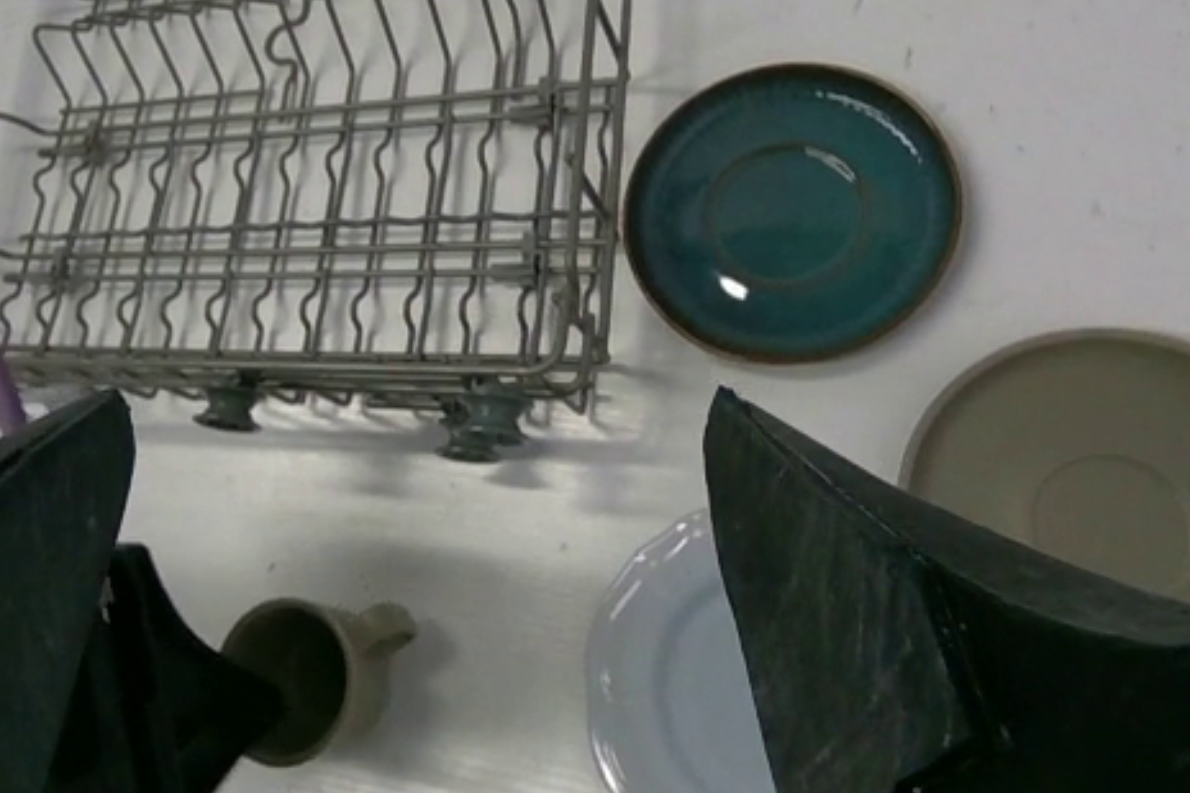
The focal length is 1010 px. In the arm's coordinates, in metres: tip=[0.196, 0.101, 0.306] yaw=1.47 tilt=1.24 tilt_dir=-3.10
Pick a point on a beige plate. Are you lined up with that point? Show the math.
Beige plate: at (1086, 442)
Going straight down, the gripper lands at: (725, 564)
Error right in the image: about 0.137 m
Error up in the image: about 0.040 m
Image right, in the arm's axes = (cos(yaw), sin(yaw)) = (cos(1.47), sin(1.47)) = (0.101, 0.995)
Image up, in the arm's axes = (-sin(yaw), cos(yaw)) = (-0.995, 0.101)
Move = error right * image right + error up * image up = 0.137 * (0.101, 0.995) + 0.040 * (-0.995, 0.101) = (-0.026, 0.140) m
New position = tip + move = (0.196, 0.101) + (-0.026, 0.140) = (0.170, 0.241) m
Length of the move = sqrt((-0.026)^2 + 0.140^2) = 0.142 m
Lined up (within 0.02 m)? 0.142 >= 0.02, so no
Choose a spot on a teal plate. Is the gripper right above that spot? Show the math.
Teal plate: at (796, 204)
Going straight down, the gripper lands at: (725, 564)
Error right in the image: about 0.044 m
Error up in the image: about 0.153 m
Image right, in the arm's axes = (cos(yaw), sin(yaw)) = (cos(1.47), sin(1.47)) = (0.101, 0.995)
Image up, in the arm's axes = (-sin(yaw), cos(yaw)) = (-0.995, 0.101)
Move = error right * image right + error up * image up = 0.044 * (0.101, 0.995) + 0.153 * (-0.995, 0.101) = (-0.148, 0.059) m
New position = tip + move = (0.196, 0.101) + (-0.148, 0.059) = (0.048, 0.160) m
Length of the move = sqrt((-0.148)^2 + 0.059^2) = 0.159 m
Lined up (within 0.02 m)? 0.159 >= 0.02, so no
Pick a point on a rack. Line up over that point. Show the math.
Rack: at (301, 160)
Going straight down, the gripper lands at: (725, 564)
Error right in the image: about -0.210 m
Error up in the image: about 0.221 m
Image right, in the arm's axes = (cos(yaw), sin(yaw)) = (cos(1.47), sin(1.47)) = (0.101, 0.995)
Image up, in the arm's axes = (-sin(yaw), cos(yaw)) = (-0.995, 0.101)
Move = error right * image right + error up * image up = -0.210 * (0.101, 0.995) + 0.221 * (-0.995, 0.101) = (-0.241, -0.187) m
New position = tip + move = (0.196, 0.101) + (-0.241, -0.187) = (-0.045, -0.086) m
Length of the move = sqrt((-0.241)^2 + (-0.187)^2) = 0.305 m
Lined up to begin with (within 0.02 m)? 0.305 >= 0.02, so no
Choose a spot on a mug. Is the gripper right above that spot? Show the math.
Mug: at (316, 653)
Going straight down, the gripper lands at: (725, 564)
Error right in the image: about -0.170 m
Error up in the image: about -0.035 m
Image right, in the arm's axes = (cos(yaw), sin(yaw)) = (cos(1.47), sin(1.47)) = (0.101, 0.995)
Image up, in the arm's axes = (-sin(yaw), cos(yaw)) = (-0.995, 0.101)
Move = error right * image right + error up * image up = -0.170 * (0.101, 0.995) + (-0.035) * (-0.995, 0.101) = (0.018, -0.173) m
New position = tip + move = (0.196, 0.101) + (0.018, -0.173) = (0.214, -0.072) m
Length of the move = sqrt(0.018^2 + (-0.173)^2) = 0.174 m
Lined up (within 0.02 m)? 0.174 >= 0.02, so no
